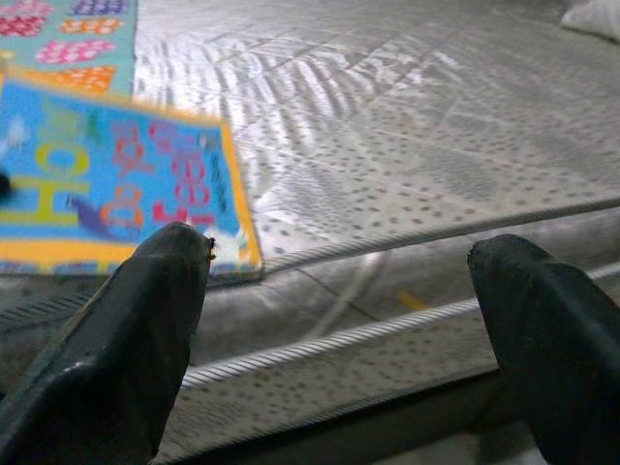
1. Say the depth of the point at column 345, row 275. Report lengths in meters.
Somewhere near 0.302 m.
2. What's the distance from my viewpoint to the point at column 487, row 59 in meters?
Somewhere near 0.697 m.
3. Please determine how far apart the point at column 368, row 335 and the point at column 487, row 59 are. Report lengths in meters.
Around 0.600 m, point to point.
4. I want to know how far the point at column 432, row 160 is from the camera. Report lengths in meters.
That's 0.416 m.
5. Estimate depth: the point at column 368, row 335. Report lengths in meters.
0.323 m from the camera.
